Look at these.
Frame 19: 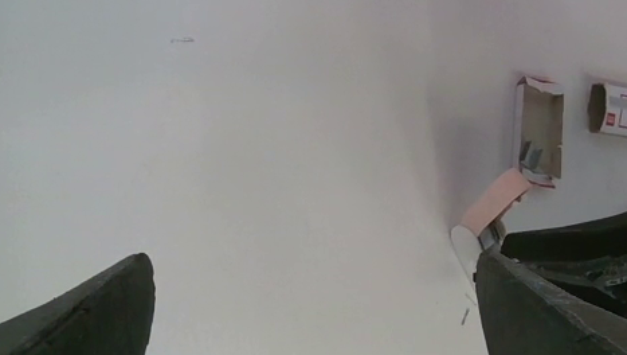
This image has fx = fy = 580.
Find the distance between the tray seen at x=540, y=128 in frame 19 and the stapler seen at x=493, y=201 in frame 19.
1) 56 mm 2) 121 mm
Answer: 2)
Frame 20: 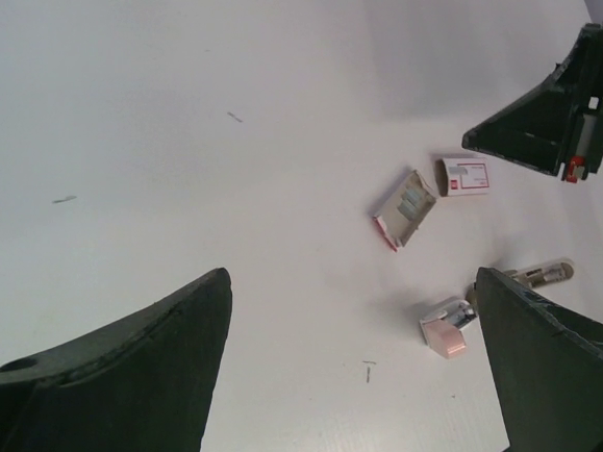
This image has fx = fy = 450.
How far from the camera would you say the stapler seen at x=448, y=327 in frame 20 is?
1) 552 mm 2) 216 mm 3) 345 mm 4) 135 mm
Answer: 3)
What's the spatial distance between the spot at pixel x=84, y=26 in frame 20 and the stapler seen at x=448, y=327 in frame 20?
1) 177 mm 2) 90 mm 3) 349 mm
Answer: 3)
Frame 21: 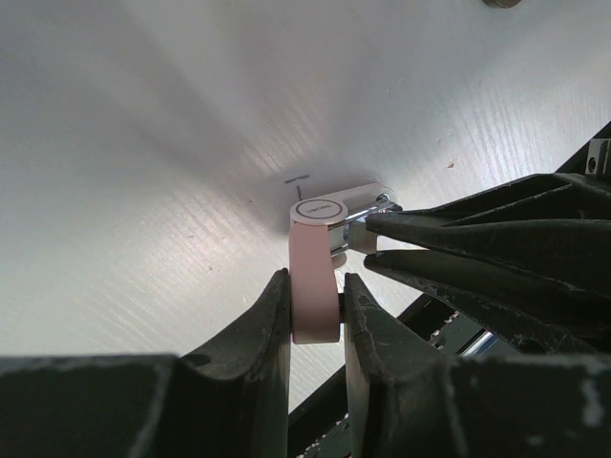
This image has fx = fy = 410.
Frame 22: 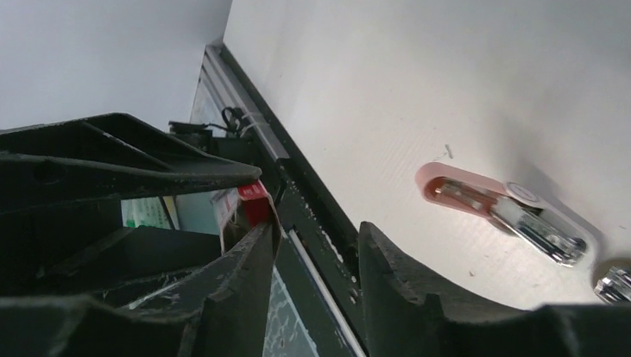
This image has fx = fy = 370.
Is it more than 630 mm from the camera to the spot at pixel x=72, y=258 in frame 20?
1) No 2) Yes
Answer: 1)
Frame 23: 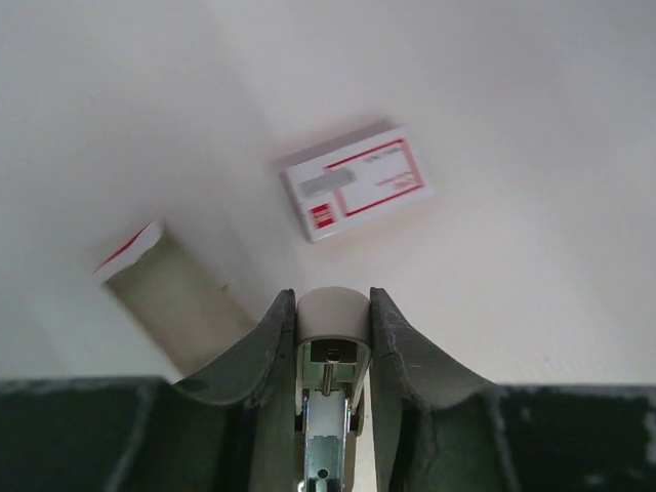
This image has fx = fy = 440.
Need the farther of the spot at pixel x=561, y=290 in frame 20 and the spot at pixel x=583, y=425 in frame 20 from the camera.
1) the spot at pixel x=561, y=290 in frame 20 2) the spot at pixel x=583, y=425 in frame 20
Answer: 1)
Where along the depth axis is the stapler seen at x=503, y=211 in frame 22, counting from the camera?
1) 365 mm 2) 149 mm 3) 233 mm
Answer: 3)
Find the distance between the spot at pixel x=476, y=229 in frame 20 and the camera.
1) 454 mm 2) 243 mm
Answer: 1)
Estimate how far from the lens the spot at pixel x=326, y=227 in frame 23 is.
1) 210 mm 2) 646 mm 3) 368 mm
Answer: 1)
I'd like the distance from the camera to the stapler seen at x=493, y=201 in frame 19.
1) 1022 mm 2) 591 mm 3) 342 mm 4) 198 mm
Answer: 3)
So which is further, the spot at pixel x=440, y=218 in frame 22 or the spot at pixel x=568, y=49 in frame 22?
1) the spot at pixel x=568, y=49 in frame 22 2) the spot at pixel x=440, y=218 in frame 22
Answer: 2)
